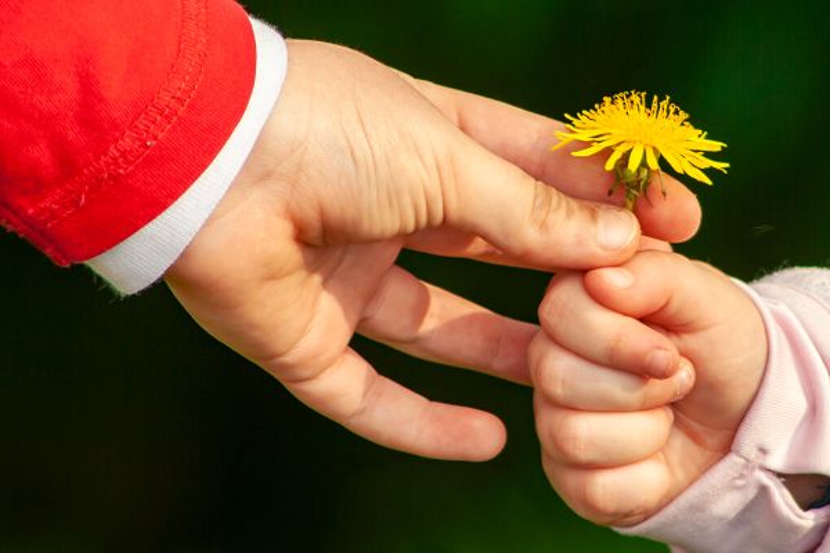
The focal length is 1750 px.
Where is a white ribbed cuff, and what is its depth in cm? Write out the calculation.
Position in the image: (205, 190)
Edge pixels: (122, 292), (285, 54)
Apparent span = sqrt((285 - 122)^2 + (292 - 54)^2) = 288 px
Real span: about 6.5 cm
Depth = focal length * real span / apparent span = 1750 * 6.5 / 288 = 39.5 cm
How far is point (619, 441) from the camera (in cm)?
42.7
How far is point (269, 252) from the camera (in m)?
0.407
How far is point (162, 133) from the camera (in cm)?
38.5
